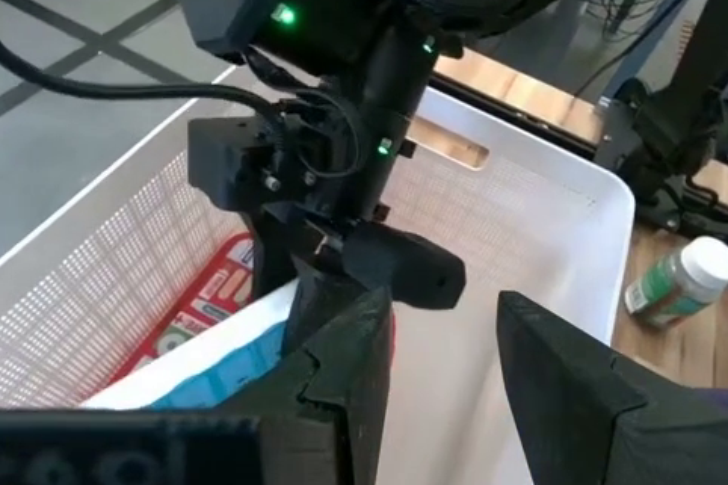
how should the end effector move to reach the basket @ x=30, y=337, relative to itself
left 217 mm, down 90 mm and forward 131 mm

Left or right: which way must the jaws travel to line up with the red first-aid case @ x=215, y=295?
left

Give the along-axis distance from the fingertip plane to the red first-aid case @ x=215, y=295.
about 245 mm

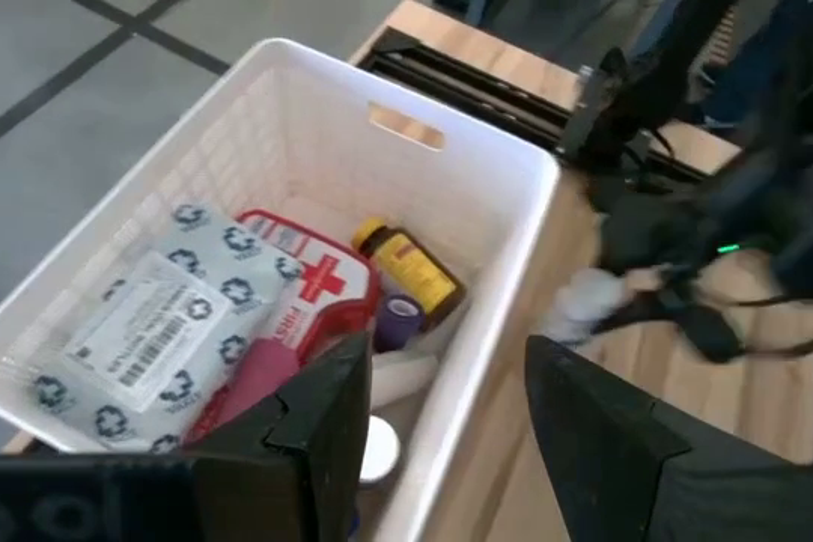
Left or right: which way must the jaws travel to line up with the purple roll @ x=399, y=318?
left

Give the along-axis distance from the fingertip plane to the purple roll @ x=399, y=318.
about 334 mm

